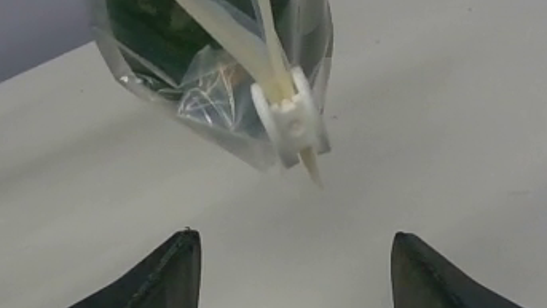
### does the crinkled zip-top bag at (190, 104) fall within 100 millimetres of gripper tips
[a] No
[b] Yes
b

